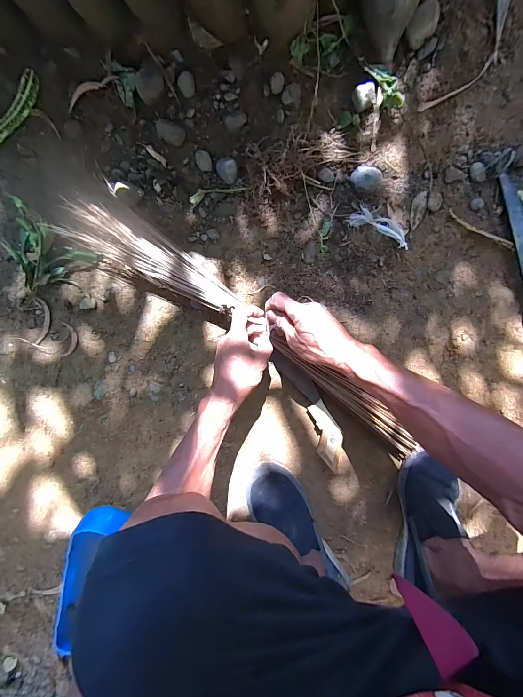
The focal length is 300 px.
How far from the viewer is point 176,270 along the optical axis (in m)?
0.541

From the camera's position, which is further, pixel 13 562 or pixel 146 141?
pixel 13 562

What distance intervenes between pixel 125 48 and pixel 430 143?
539 millimetres

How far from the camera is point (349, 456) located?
0.576 meters

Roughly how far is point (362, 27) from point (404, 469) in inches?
29.37

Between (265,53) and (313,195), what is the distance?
225 millimetres

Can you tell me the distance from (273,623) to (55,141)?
75.2 centimetres

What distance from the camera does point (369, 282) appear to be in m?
0.579

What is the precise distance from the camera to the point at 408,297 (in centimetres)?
57.4

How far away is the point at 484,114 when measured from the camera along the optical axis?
52.7 cm

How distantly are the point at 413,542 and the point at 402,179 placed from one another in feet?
2.103

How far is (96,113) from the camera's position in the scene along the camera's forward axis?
0.526 m

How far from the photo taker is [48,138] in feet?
1.753

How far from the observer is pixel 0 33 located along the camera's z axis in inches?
18.89

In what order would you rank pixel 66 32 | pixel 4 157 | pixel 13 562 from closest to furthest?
1. pixel 66 32
2. pixel 4 157
3. pixel 13 562

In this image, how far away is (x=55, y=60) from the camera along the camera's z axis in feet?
1.676

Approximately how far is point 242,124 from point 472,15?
16.10 inches

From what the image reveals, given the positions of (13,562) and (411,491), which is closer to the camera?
(411,491)

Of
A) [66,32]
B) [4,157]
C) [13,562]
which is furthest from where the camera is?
[13,562]

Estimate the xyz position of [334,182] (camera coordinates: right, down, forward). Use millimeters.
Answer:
(134, -307, 554)

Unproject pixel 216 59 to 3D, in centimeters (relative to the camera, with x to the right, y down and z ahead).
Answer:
(-7.3, -47.1, 49.1)

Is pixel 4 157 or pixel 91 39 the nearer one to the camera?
pixel 91 39

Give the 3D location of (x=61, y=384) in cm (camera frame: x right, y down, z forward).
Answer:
(-39.3, 7.1, 59.1)
